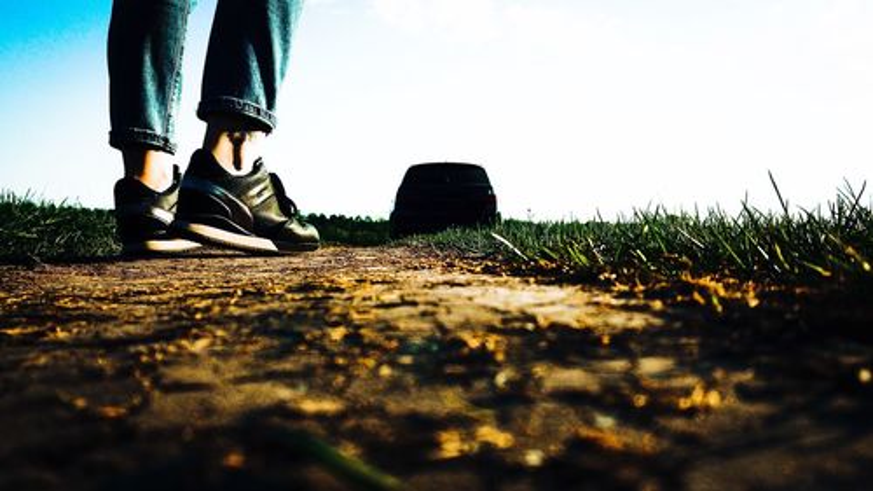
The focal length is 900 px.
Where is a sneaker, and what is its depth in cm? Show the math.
Position in the image: (240, 210)
Edges: (182, 186), (318, 242)
Size in the image = sqrt((318 - 182)**2 + (242 - 186)**2) = 147 px
True size ~ 26.4 cm
Distance = focal length * true size / size in the image = 900 * 26.4 / 147 = 161.6 cm
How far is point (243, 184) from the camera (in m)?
1.612
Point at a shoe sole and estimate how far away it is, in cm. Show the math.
Position in the image: (240, 240)
Edges: (173, 226), (316, 248)
Size in the image = sqrt((316 - 173)**2 + (248 - 226)**2) = 145 px
True size ~ 25.5 cm
Distance = focal length * true size / size in the image = 900 * 25.5 / 145 = 158.3 cm
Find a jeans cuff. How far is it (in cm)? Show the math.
Position in the image: (238, 110)
Edges: (199, 105), (274, 119)
Size in the image = sqrt((274 - 199)**2 + (119 - 105)**2) = 76 px
True size ~ 12.8 cm
Distance = focal length * true size / size in the image = 900 * 12.8 / 76 = 151.6 cm
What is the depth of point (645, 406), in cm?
74.9
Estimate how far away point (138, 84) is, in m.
1.601
